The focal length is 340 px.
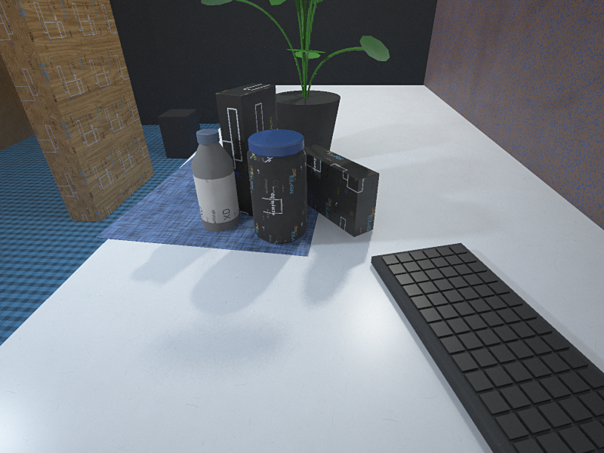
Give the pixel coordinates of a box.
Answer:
[341,189]

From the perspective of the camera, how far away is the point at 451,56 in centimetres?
119.7

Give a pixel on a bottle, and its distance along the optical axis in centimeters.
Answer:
(215, 183), 47.8 centimeters

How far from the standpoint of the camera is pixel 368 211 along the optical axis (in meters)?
0.492

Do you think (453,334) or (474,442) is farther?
(453,334)

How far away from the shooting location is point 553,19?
64.2cm

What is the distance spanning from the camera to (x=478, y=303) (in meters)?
0.362

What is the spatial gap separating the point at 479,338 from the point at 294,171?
27.3 cm

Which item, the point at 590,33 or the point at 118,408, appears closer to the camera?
the point at 118,408

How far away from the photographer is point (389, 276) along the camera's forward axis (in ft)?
1.330

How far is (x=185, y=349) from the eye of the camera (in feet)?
1.109

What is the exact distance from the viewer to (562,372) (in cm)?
29.5

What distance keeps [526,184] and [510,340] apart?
1.443 ft

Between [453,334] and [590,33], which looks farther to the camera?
[590,33]

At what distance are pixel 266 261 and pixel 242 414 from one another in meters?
0.205

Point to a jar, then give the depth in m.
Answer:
[278, 185], 0.434 m

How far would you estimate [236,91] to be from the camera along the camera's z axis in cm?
48.1

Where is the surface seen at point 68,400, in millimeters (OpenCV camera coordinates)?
(-201, 150, 294)

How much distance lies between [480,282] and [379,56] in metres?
0.347

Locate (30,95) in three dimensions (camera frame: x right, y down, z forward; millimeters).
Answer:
(-1227, -592, 1547)
